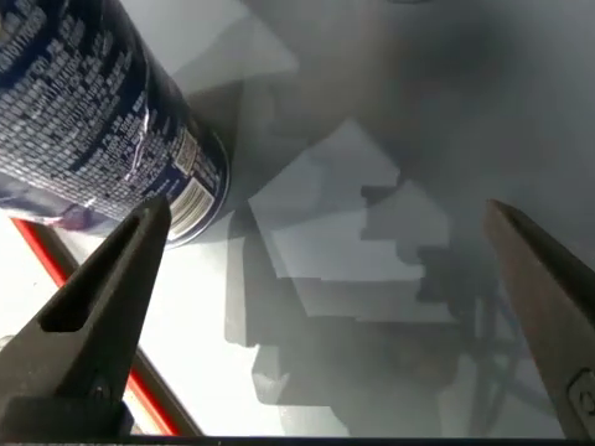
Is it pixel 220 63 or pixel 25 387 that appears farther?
pixel 220 63

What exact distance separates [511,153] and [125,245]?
0.17 m

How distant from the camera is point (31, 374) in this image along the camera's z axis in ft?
0.22

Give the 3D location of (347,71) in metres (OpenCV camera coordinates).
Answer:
(0.025, -0.076, 0.200)

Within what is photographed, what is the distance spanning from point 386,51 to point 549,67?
7.7 cm

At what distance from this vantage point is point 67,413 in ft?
0.21

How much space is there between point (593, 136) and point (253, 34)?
0.561 feet

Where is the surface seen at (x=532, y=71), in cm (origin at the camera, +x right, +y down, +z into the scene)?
(11.2, -7.2, 19.0)

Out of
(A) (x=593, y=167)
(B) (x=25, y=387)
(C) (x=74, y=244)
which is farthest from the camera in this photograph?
(C) (x=74, y=244)

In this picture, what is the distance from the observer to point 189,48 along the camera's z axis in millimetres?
215

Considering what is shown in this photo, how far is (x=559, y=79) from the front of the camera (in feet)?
0.62

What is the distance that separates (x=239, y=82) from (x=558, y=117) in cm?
15.4

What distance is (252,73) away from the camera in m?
0.21

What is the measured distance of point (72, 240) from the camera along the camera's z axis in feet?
0.73

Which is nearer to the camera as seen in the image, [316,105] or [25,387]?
[25,387]

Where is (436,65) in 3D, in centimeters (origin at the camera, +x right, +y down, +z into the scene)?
(6.8, -7.7, 19.5)

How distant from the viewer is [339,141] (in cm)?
19.7

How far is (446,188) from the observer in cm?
18.9

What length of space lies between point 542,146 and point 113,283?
188mm

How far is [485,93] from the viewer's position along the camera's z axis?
0.19m

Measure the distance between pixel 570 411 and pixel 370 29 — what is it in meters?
0.18

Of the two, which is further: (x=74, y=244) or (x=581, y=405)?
(x=74, y=244)

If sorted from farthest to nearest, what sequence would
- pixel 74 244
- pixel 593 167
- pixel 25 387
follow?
1. pixel 74 244
2. pixel 593 167
3. pixel 25 387
